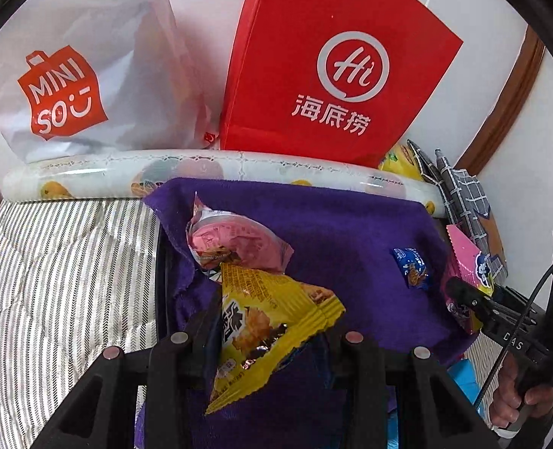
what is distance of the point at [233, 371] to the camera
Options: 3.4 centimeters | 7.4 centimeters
7.4 centimeters
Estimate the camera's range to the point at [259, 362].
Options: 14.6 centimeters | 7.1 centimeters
7.1 centimeters
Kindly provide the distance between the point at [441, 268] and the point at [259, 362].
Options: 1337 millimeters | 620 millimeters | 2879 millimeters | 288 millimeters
288 millimeters
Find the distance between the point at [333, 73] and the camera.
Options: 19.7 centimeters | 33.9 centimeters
19.7 centimeters
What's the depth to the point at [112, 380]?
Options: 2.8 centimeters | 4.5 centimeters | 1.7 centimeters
4.5 centimeters
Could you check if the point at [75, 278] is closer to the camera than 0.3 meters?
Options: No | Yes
Yes
